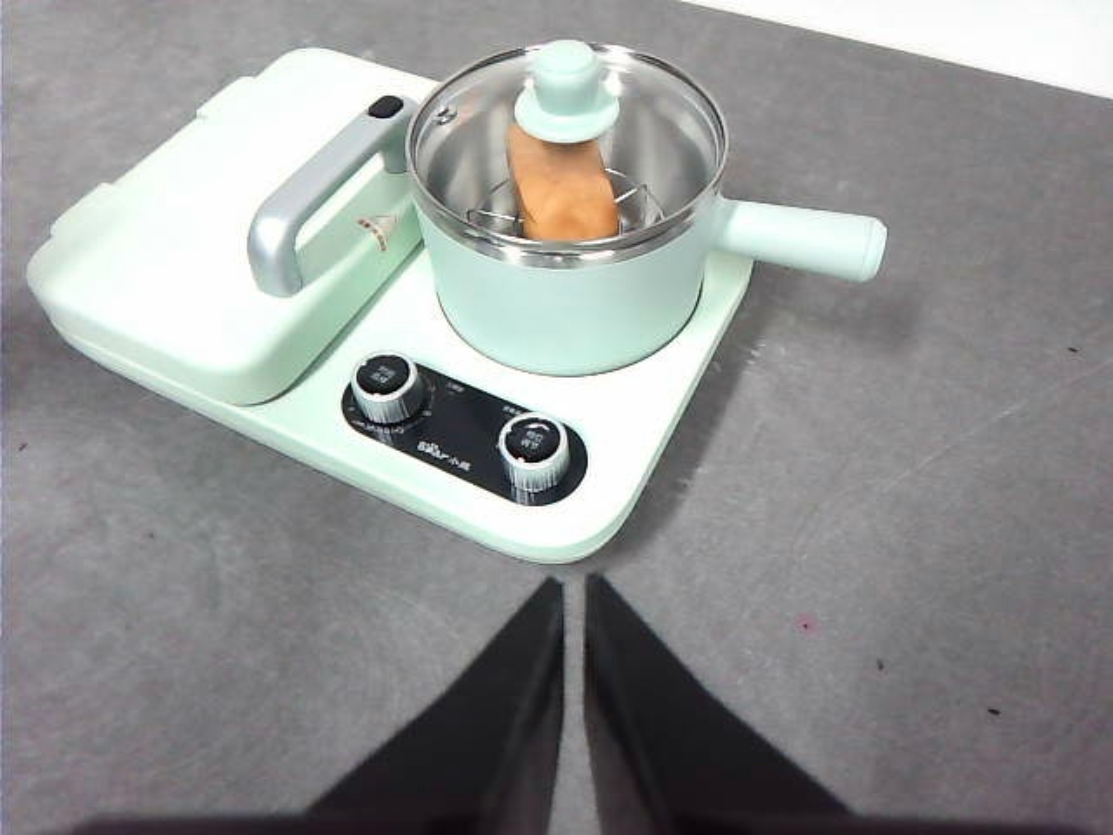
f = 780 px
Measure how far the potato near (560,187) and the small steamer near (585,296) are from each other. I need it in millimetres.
I'd say 60mm.

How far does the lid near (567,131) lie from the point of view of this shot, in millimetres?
362mm or so.

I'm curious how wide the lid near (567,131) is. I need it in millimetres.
107mm or so.

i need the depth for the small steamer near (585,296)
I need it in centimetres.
That's 36cm.

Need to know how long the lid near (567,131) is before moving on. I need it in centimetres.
Somewhere around 15cm.

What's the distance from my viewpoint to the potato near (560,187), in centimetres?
Maybe 38cm.

